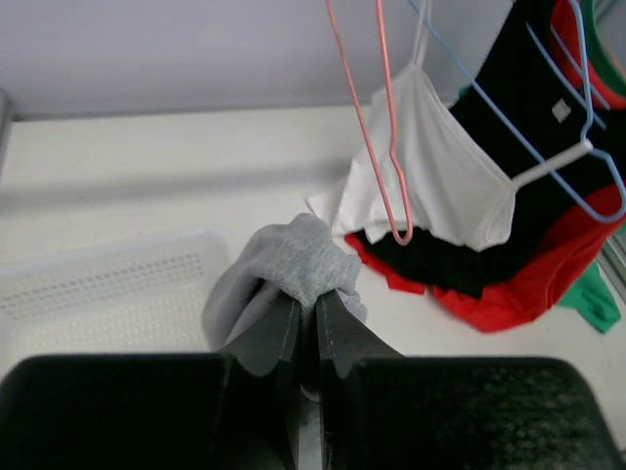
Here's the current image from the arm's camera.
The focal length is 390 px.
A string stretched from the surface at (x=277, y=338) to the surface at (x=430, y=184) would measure 0.49 metres.
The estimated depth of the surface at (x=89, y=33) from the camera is 0.60 metres.
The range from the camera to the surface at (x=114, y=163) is 0.66 metres.
